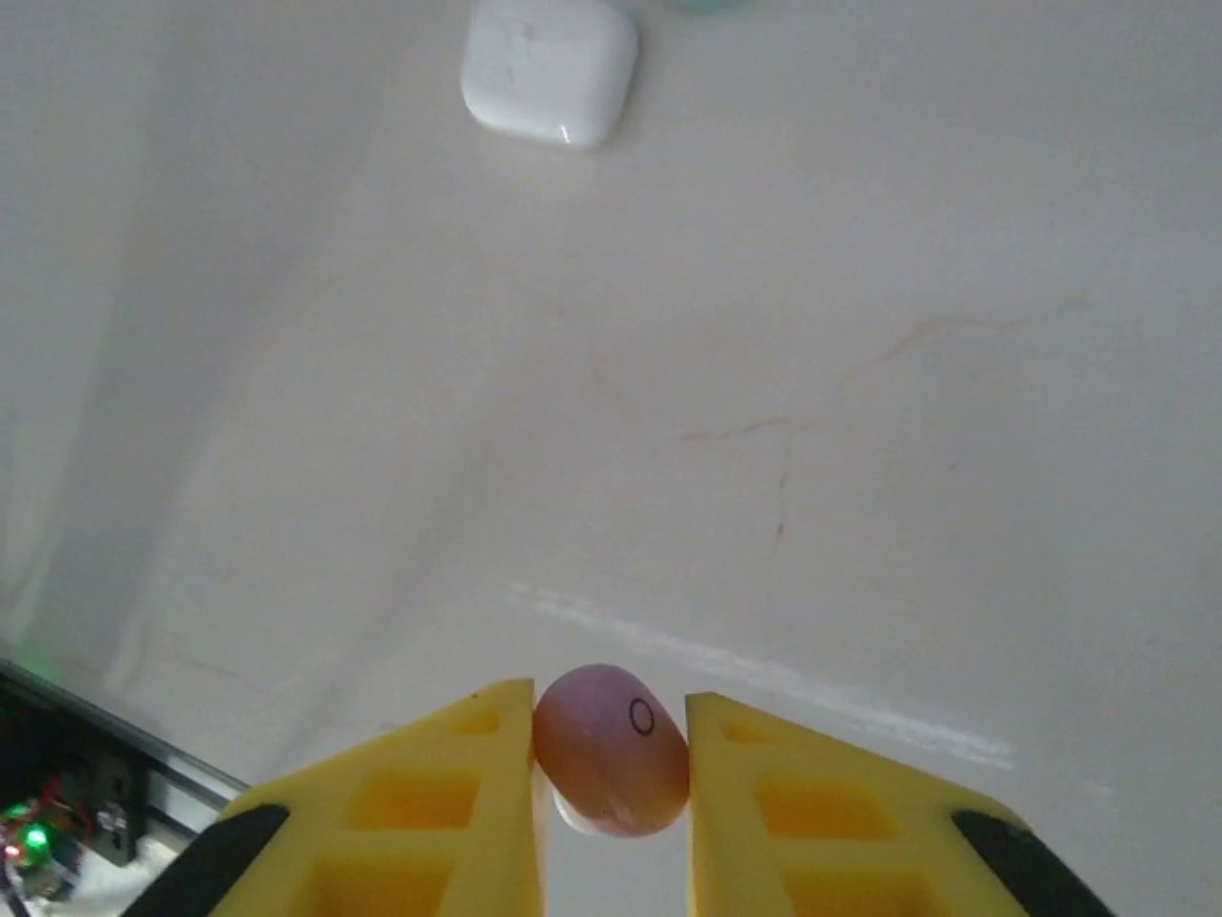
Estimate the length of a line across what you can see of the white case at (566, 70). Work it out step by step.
Real size ≈ 5.8 cm
Edges: (464, 51), (631, 82)
Size in pixels = √((631 − 464)² + (82 − 51)²) = 170 px
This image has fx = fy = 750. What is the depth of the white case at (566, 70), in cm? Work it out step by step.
Distance = focal length × real size ÷ size in pixels = 750 × 5.8 ÷ 170 = 25.6 cm
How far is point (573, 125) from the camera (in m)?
0.24
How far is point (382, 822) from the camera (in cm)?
7.1
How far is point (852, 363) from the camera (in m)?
0.23
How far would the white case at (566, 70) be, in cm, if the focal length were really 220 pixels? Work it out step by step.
Distance = focal length × real size ÷ size in pixels = 220 × 5.8 ÷ 170 = 7.5 cm
